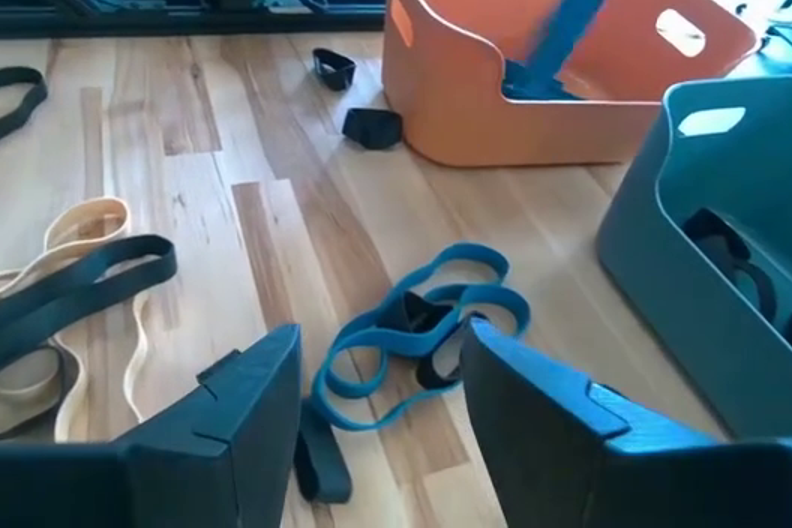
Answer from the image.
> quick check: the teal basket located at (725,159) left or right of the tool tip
right
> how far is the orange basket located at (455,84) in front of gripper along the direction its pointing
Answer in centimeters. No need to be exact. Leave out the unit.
26
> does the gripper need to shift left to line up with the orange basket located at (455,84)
nope
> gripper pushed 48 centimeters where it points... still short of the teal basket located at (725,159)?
nope
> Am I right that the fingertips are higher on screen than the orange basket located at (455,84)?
nope
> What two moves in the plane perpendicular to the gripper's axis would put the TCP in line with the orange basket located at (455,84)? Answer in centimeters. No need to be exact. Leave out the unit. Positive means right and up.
[7, 5]
